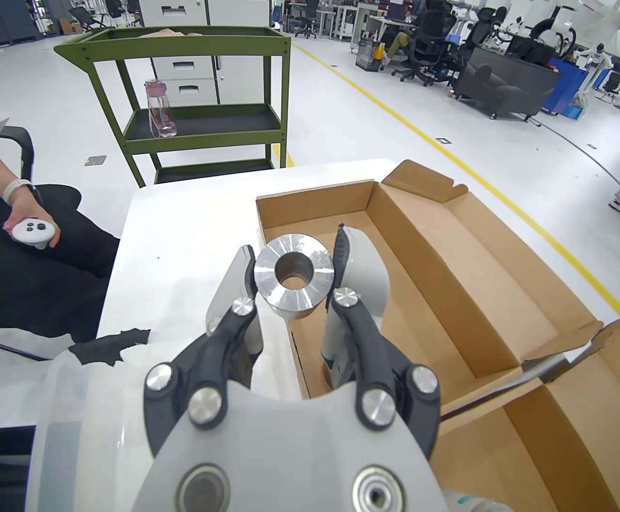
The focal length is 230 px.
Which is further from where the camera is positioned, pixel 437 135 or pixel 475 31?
pixel 475 31

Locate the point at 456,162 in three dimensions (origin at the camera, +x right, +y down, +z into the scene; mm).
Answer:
(1177, -653, 1741)

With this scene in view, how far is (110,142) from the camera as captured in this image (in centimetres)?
165.7

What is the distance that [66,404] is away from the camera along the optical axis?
0.172 m

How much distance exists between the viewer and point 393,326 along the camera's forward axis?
30.3 cm

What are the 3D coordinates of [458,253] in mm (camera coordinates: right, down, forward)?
(224, 9, 329)

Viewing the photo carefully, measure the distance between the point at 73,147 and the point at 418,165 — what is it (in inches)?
90.89

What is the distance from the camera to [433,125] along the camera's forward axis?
7.139 feet

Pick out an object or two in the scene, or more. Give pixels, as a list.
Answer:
- shiny metal ring (293, 276)

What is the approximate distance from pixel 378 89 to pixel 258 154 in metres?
2.166

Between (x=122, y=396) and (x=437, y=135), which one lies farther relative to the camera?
(x=437, y=135)

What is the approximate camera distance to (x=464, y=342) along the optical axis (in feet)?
0.895

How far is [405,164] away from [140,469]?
0.517m

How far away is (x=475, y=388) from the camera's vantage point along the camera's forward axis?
0.671ft

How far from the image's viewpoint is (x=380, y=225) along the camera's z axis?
40.5cm

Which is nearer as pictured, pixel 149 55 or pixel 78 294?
pixel 78 294

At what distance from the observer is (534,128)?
239.5 cm

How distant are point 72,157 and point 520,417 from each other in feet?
7.834
